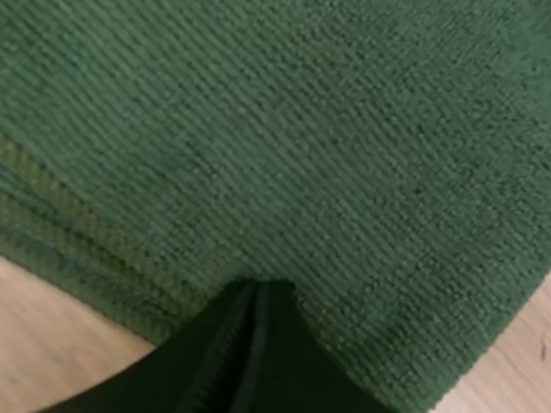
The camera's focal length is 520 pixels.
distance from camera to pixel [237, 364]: 9.2 centimeters
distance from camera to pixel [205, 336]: 9.0 centimeters
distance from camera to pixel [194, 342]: 8.8 centimeters
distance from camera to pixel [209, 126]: 11.1 centimeters
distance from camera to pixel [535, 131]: 12.6 centimeters
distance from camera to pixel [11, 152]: 10.6 centimeters
